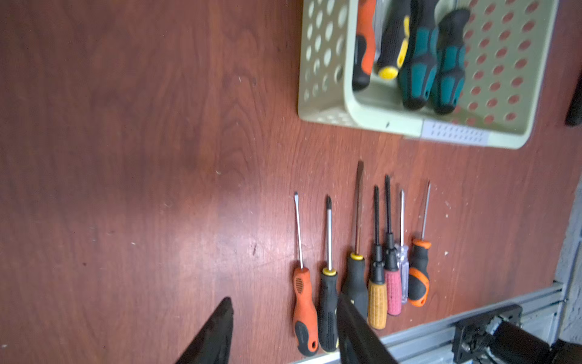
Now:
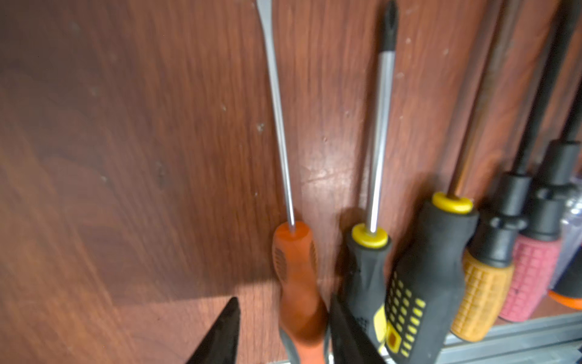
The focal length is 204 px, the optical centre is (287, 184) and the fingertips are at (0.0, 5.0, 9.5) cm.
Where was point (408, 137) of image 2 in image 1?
[338, 232]
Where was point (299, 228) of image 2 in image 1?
[303, 269]
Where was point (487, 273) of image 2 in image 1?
[377, 287]
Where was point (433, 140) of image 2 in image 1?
[347, 233]
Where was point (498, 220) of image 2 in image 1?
[375, 263]
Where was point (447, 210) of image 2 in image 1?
[355, 259]
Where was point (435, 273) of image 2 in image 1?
[355, 286]
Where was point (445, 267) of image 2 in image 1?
[358, 283]
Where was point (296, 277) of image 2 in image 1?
[306, 290]
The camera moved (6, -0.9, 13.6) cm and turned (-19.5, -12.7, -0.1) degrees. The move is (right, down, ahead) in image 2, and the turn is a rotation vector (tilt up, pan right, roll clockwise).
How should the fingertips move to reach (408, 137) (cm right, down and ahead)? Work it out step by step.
Same point in image 1: (338, 232)
Lens distortion: small, but non-square pixels can throw off triangulation
Depth by eye ≈ 8.2 cm
Right of the camera = (x - centre x) × depth / focal length = (408 - 287) × 8.2 / 204 = 4.9 cm
Down from the camera = (y - centre y) × depth / focal length = (137 - 184) × 8.2 / 204 = -1.9 cm
From the fingertips = (right, down, depth) - fingertips = (4.9, -1.9, 8.2) - (0.0, 5.0, 9.5) = (4.9, -6.9, -1.3) cm
Would the fingertips close on that exact spot? no
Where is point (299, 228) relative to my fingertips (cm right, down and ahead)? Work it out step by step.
Same point in image 1: (303, 269)
Lens distortion: small
Corrected for the turn = (303, 269) rotated by (19.5, 12.7, 0.1) degrees = (347, 197)
Shift in x = 347 - 299 = 48 px
Pixels from centre = 347 - 287 = 60 px
Depth = (focal length × move right - pixels from centre × move ahead) / shift = (204 × 6 - 60 × 13.6) / 48 = (1224 - 816) / 48 = 408 / 48 = 8.5 cm
Right of the camera = (x - centre x) × depth / focal length = (299 - 287) × 8.5 / 204 = 0.5 cm
Down from the camera = (y - centre y) × depth / focal length = (228 - 184) × 8.5 / 204 = 1.8 cm
From the fingertips = (right, down, depth) - fingertips = (0.5, 1.8, 8.5) - (0.0, 5.0, 9.5) = (0.5, -3.2, -1.0) cm
Would the fingertips close on that exact spot? no
